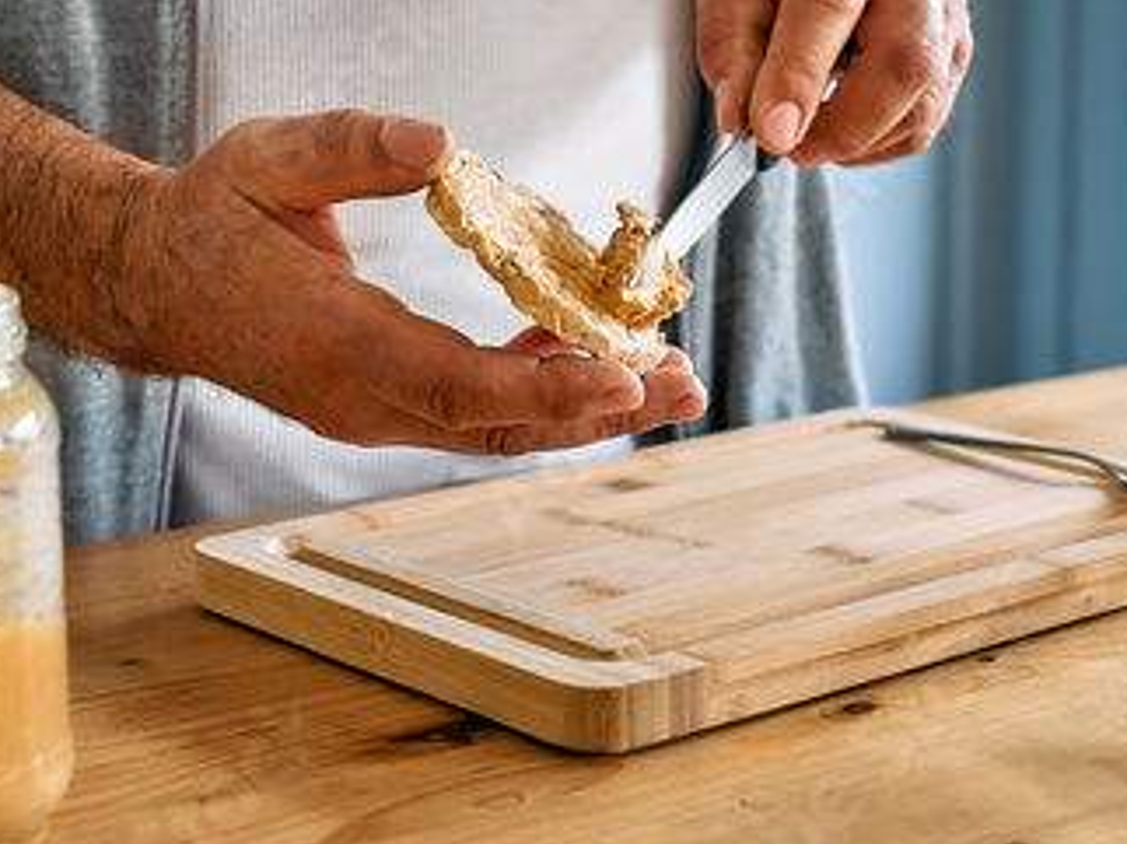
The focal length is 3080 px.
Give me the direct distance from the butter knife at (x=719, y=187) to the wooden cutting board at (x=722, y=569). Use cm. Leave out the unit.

15.7

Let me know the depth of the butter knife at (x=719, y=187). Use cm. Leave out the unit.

109.4

